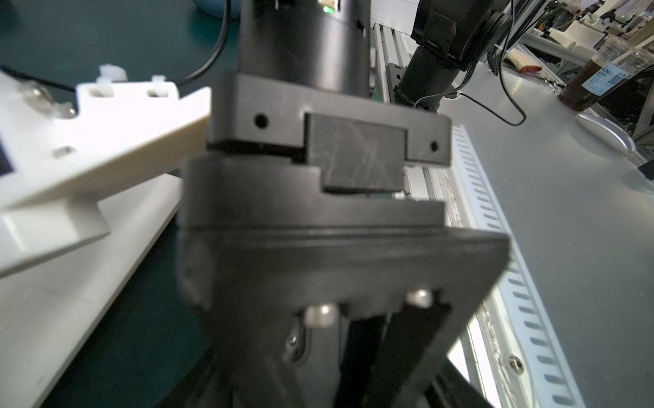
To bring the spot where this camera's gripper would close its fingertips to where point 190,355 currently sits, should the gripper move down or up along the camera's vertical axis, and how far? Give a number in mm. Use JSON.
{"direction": "down", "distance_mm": 29}

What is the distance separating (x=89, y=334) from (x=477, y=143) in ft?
1.42

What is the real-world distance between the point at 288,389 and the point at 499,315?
0.20 m

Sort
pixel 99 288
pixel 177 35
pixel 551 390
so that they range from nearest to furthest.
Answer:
pixel 99 288 < pixel 551 390 < pixel 177 35

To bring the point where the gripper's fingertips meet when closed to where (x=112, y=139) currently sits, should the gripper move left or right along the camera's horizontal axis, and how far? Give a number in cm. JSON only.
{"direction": "left", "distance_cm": 6.7}

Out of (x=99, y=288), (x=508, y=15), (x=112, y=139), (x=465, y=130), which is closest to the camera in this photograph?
(x=112, y=139)

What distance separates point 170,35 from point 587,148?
2.402 feet

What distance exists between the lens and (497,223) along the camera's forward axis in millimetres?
243

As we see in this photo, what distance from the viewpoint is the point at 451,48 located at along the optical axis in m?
0.25

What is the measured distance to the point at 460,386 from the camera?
0.186 ft

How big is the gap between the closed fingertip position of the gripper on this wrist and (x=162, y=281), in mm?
108

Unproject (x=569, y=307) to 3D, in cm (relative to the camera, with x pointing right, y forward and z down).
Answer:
(21.9, 20.3, 9.1)

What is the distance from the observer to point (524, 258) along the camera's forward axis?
0.733 ft

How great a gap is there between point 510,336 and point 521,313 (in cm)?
2.6

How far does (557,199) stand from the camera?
0.991ft

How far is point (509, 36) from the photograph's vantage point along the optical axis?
0.860ft

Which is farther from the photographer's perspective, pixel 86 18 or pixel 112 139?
pixel 86 18

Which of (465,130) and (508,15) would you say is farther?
(465,130)

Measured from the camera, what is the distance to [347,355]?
6.8cm

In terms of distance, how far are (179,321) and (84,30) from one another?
33.4cm

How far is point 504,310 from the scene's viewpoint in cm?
18.4

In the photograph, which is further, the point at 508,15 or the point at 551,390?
the point at 508,15

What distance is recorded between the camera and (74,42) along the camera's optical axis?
242 millimetres

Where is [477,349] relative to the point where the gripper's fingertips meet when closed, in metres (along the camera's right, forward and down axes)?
(0.110, 0.067, 0.051)

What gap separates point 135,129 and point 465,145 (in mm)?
362

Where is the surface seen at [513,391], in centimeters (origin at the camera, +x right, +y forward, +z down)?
(12.6, 15.1, 12.0)

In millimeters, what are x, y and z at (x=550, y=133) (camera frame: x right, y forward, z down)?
(427, 429, -113)
